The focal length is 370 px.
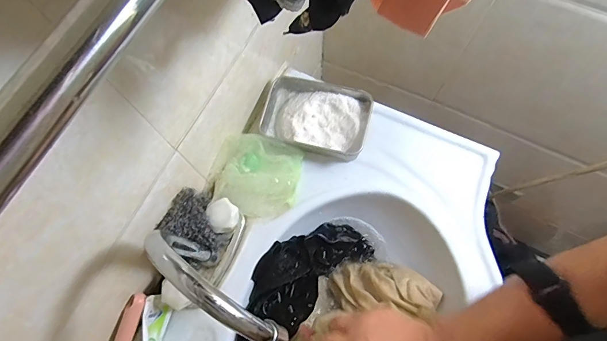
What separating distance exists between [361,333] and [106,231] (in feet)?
0.862

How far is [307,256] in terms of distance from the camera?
52.2 cm

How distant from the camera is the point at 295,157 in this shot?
20.92 inches

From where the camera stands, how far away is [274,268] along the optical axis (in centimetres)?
48.9

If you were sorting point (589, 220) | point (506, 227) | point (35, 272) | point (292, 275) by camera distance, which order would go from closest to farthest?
point (35, 272) < point (292, 275) < point (589, 220) < point (506, 227)

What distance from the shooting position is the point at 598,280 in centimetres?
28.8

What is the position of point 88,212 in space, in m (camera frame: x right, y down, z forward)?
(-0.176, 0.034, 0.304)

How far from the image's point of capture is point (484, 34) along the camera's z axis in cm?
53.2

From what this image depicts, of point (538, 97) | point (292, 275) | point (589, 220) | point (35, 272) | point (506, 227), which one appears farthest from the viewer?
point (506, 227)

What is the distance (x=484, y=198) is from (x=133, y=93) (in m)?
0.440

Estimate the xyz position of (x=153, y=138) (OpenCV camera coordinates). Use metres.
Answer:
(-0.140, -0.030, 0.347)

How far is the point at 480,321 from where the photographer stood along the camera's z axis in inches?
13.25

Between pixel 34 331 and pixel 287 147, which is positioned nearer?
pixel 34 331

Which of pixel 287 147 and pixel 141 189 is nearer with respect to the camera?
pixel 141 189

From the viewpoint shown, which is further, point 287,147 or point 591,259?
point 287,147

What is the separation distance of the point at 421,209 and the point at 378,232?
0.087 m

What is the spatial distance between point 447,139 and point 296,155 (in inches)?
8.60

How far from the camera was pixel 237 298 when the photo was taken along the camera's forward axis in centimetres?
49.9

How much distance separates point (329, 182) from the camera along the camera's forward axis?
528 mm

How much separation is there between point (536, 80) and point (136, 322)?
65.0cm

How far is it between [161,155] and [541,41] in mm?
510

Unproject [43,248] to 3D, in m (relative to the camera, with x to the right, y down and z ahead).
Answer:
(-0.193, 0.058, 0.275)

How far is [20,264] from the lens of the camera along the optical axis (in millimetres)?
261
